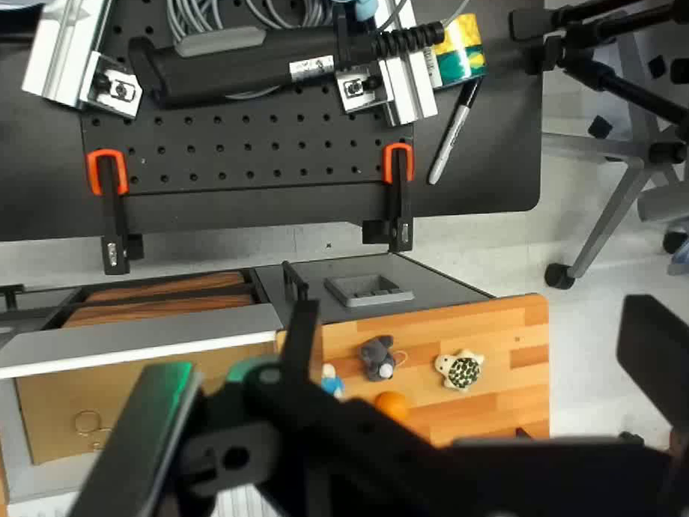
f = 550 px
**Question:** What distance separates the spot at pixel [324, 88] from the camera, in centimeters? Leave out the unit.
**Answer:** 57.9

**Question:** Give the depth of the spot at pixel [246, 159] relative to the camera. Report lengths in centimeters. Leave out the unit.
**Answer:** 57.3

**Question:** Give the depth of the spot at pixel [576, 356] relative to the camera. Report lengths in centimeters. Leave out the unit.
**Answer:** 163.6

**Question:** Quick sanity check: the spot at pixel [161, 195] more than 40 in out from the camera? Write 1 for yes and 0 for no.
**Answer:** 0

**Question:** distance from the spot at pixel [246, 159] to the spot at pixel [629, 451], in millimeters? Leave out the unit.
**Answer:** 522

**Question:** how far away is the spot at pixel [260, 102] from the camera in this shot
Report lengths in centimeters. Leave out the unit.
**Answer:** 56.6

